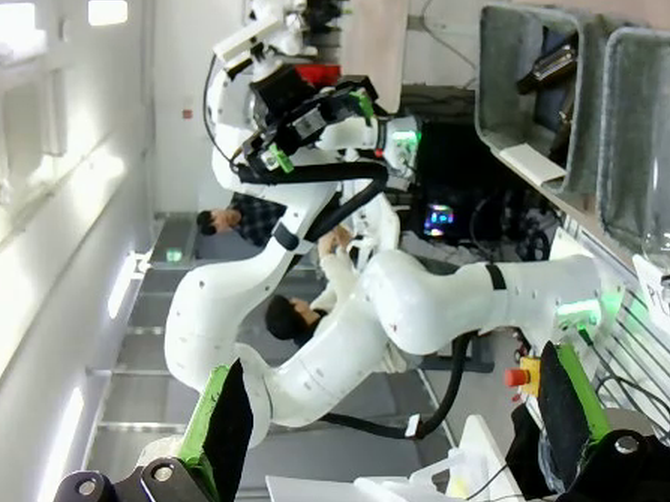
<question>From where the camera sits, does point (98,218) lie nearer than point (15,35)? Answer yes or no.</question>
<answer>no</answer>
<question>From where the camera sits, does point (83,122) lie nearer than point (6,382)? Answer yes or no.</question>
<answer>no</answer>
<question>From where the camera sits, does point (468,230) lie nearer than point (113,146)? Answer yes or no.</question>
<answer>yes</answer>
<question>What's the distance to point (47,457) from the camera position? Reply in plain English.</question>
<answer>Somewhere near 8.7 ft.</answer>
